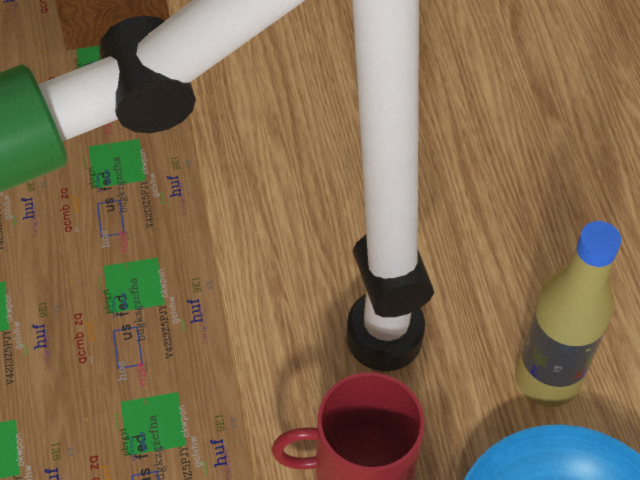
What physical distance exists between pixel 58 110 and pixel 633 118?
690mm

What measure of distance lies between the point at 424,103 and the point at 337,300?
25.1 centimetres

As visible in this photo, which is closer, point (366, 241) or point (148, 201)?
point (366, 241)

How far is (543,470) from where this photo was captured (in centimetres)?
107.4

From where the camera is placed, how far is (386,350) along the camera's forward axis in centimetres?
110.8

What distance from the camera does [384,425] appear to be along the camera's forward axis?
43.01 inches

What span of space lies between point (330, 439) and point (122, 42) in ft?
1.397

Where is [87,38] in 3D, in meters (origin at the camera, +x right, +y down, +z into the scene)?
(-0.450, -0.390, 2.450)

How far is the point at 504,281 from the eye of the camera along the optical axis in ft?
3.901

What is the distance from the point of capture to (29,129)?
2.596 feet

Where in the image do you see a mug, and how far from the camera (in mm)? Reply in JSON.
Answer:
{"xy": [361, 431], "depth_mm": 1100}

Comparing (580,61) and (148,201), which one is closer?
(580,61)

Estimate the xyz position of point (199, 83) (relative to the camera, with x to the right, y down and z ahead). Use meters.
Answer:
(-0.125, -0.162, 1.310)

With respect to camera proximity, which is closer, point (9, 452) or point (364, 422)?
point (364, 422)

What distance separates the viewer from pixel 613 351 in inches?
45.33

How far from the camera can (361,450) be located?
109.1 cm

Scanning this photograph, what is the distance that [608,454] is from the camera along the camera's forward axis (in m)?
1.065

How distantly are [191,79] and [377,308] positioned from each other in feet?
0.982
